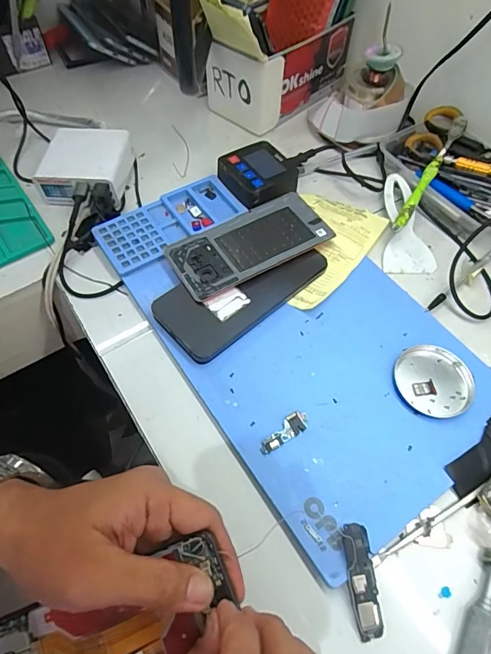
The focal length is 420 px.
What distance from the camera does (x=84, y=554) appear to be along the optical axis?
0.211 metres

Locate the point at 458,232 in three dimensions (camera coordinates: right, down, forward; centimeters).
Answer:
(23.6, -10.4, 46.0)

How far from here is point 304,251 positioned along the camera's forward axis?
409 millimetres

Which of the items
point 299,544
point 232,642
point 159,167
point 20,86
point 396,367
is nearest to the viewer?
point 232,642

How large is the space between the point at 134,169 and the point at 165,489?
1.303 ft

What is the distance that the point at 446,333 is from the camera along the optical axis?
0.390 meters

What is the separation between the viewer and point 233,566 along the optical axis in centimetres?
24.0

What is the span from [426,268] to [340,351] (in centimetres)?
14.7

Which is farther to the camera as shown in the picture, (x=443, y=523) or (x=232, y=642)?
(x=443, y=523)

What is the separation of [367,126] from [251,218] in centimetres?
20.6

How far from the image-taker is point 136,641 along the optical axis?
0.233 meters

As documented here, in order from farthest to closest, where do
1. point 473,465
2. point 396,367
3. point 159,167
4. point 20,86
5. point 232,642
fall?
point 20,86 > point 159,167 > point 396,367 > point 473,465 > point 232,642

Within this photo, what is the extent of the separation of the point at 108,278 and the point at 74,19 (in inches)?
19.37

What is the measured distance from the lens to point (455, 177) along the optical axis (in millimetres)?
480

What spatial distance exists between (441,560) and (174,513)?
0.632 feet

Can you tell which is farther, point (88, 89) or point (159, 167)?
point (88, 89)

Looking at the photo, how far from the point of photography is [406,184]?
18.88 inches

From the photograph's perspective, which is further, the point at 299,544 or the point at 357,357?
the point at 357,357

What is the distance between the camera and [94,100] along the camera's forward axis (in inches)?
25.41

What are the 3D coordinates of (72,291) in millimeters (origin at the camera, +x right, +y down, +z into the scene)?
(-168, -35, 404)

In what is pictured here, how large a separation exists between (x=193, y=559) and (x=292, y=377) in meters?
0.164

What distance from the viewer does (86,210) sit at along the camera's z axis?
17.73 inches

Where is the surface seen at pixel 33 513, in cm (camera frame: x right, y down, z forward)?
(-12.1, 10.6, 23.7)
